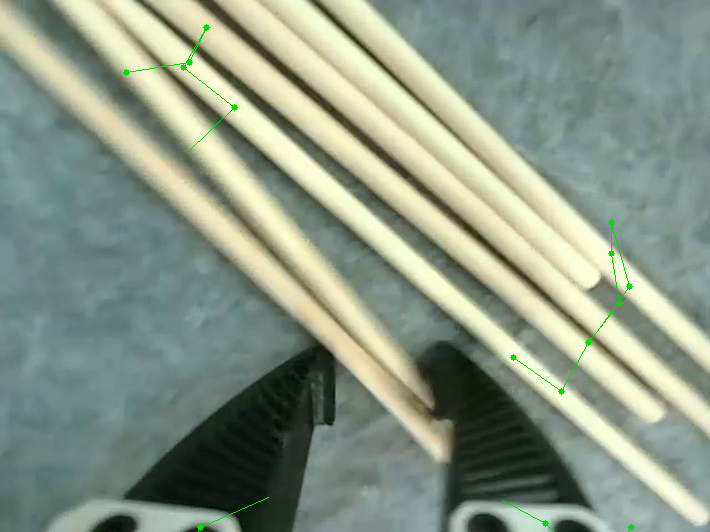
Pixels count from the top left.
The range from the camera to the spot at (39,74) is 115mm.
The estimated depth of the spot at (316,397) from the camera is 119mm.
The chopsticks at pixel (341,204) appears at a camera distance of 126mm.
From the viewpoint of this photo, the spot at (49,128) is 120mm away.
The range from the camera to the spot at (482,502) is 77mm.
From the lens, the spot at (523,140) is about 129mm away.
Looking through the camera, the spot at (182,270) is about 133mm away.
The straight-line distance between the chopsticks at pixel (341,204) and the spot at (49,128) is 71mm.
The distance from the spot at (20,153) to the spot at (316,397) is 92mm.
